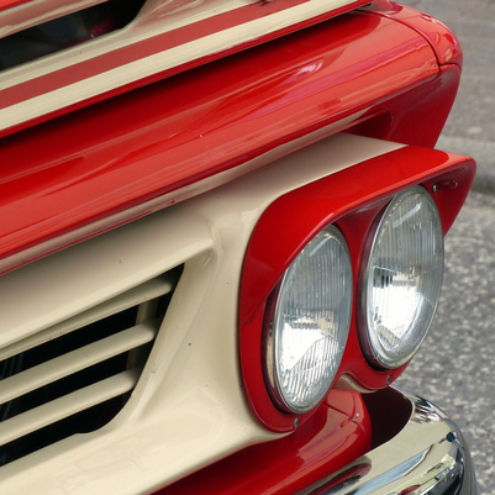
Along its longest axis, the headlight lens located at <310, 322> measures 15 centimeters.
